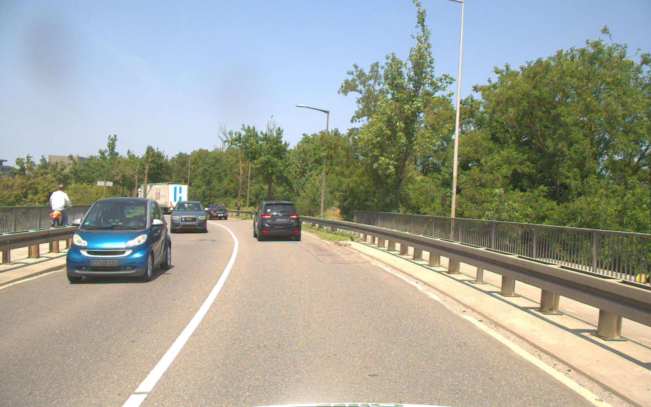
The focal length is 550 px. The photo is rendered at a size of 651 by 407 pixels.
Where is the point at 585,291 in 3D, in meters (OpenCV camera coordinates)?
(2.78, 0.95, 5.97)

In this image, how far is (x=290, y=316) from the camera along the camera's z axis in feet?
23.7

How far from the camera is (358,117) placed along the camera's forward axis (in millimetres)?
33208

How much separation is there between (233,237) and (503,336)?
19.3m

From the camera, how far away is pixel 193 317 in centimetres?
720

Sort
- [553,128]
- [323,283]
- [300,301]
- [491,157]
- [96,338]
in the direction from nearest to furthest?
[96,338] → [300,301] → [323,283] → [491,157] → [553,128]

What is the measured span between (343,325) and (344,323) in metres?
0.03

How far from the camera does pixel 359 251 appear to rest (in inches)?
673

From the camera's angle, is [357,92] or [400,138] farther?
[357,92]

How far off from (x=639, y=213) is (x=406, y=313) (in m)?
14.3

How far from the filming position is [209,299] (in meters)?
8.44

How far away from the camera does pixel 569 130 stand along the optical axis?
63.5 feet

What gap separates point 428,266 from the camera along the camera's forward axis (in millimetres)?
12409

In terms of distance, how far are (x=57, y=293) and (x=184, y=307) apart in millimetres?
2657

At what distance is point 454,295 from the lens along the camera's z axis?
8.77 meters

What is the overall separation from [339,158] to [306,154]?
2624 cm

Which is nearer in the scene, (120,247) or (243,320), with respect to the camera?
(243,320)

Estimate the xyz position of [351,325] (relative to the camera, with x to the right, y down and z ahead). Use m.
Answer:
(0.26, 1.48, 6.78)

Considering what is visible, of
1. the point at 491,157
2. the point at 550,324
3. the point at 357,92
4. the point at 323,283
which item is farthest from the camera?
the point at 357,92

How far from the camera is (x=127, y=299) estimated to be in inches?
334

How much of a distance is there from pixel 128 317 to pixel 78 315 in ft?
2.42

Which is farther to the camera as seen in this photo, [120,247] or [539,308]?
[120,247]

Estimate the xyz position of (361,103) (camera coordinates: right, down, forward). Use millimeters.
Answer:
(2047, -5997, 35842)
